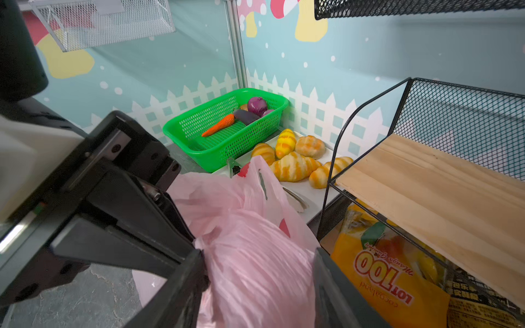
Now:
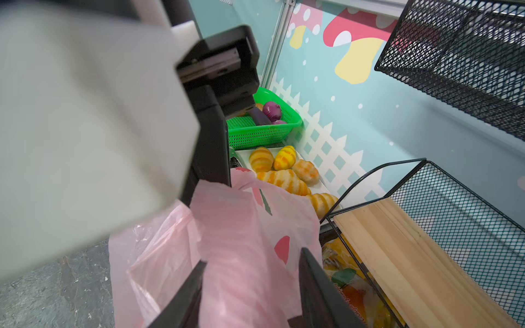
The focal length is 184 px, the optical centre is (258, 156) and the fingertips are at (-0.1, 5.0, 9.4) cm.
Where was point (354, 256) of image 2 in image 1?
[368, 210]
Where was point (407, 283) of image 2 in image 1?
[434, 213]
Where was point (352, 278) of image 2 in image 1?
[383, 231]
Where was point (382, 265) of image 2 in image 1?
[399, 206]
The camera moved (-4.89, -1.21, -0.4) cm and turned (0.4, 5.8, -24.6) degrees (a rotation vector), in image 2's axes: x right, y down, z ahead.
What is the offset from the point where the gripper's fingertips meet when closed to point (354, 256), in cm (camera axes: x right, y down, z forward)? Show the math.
Match in image 1: (368, 210)
Lens distortion: small
Without the rotation = (368, 210) rotated by (-0.4, -5.8, 24.6) degrees = (314, 244)
Shift in x = 314 - 354 = -40 px
Pixels from centre = 314 - 258 = 56 px
Depth = (focal length * move right - pixels from centre * move ahead) / shift = (184 * (-4.89) - 56 * (-0.4)) / (-40) = (-899.76 - (-22.4)) / (-40) = -877.36 / (-40) = 21.9 cm
Right of the camera ~ 11.5 cm
Down from the camera ~ 11.2 cm
Offset = (right, down, depth) - fingertips = (11.5, 11.2, 21.9) - (-0.1, 5.0, 9.4) = (11.6, 6.2, 12.5) cm
Between the fingers? no
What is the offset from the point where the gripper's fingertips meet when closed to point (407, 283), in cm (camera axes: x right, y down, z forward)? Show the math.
Match in image 1: (434, 213)
Lens distortion: small
Without the rotation = (434, 213) rotated by (-0.4, -5.8, 24.6) degrees = (367, 269)
Shift in x = 367 - 407 = -40 px
Pixels from centre = 367 - 258 = 109 px
Depth = (focal length * move right - pixels from centre * move ahead) / shift = (184 * (-4.89) - 109 * (-0.4)) / (-40) = (-899.76 - (-43.6)) / (-40) = -856.16 / (-40) = 21.4 cm
Right of the camera ~ 17.5 cm
Down from the camera ~ 13.8 cm
Offset = (right, down, depth) - fingertips = (17.5, 13.8, 21.4) - (-0.1, 5.0, 9.4) = (17.6, 8.8, 12.0) cm
Between the fingers? no
